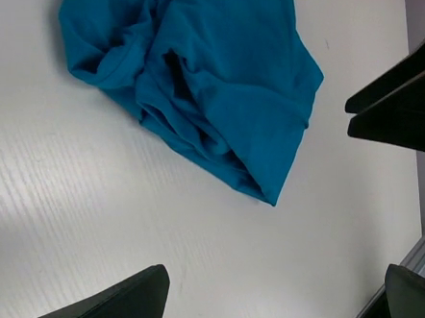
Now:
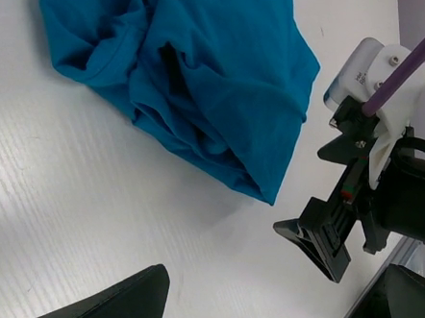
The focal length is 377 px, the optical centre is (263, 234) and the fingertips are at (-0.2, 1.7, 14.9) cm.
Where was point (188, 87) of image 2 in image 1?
[190, 90]
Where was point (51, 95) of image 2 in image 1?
[66, 96]
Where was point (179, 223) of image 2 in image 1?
[183, 220]
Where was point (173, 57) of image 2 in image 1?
[176, 62]
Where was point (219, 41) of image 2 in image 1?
[220, 49]
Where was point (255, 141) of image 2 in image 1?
[256, 144]
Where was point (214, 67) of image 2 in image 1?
[215, 73]
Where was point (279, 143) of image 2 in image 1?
[280, 147]
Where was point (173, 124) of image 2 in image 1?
[177, 125]
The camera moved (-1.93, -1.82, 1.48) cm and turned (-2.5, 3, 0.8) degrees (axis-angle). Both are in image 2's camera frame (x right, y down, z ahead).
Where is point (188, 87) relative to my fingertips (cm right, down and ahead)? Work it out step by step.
Match in image 1: (190, 90)
Lens distortion: small
Corrected for the turn = (190, 90) rotated by (2.5, -3, -0.8) degrees = (166, 70)
Parallax in x = 166 − 188 = -22 px
Pixels from centre = 166 − 263 = -97 px
Depth = (focal length × move right − pixels from centre × move ahead) / parallax = (377 × (-1.93) − (-97) × 1.48) / (-22) = (-727.61 − (-143.56)) / (-22) = -584.05 / (-22) = 26.5 cm
Right of the camera = (x − centre x) × depth / focal length = (188 − 263) × 26.5 / 377 = -5.3 cm
Down from the camera = (y − centre y) × depth / focal length = (87 − 234) × 26.5 / 377 = -10.3 cm
From the fingertips = (right, down, depth) − fingertips = (-5.3, -10.3, 26.5) − (-0.2, 1.7, 14.9) = (-5.1, -12.0, 11.6) cm
If I closed now, would that point be between the fingertips? no
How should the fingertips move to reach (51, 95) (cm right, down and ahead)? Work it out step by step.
Match in image 1: (66, 96)
Lens distortion: small
Corrected for the turn = (66, 96) rotated by (2.5, -3, -0.8) degrees = (34, 76)
Parallax in y = 76 − 95 = -19 px
Pixels from centre = 76 − 234 = -158 px
Depth = (focal length × move down − pixels from centre × move ahead) / parallax = (377 × (-1.82) − (-158) × 1.48) / (-19) = (-686.14 − (-233.84)) / (-19) = -452.3 / (-19) = 23.8 cm
Right of the camera ≈ -13.3 cm
Down from the camera ≈ -8.9 cm
From the fingertips = (right, down, depth) − fingertips = (-13.3, -8.9, 23.8) − (-0.2, 1.7, 14.9) = (-13.1, -10.6, 8.9) cm
If I closed now, would that point be between the fingertips? no
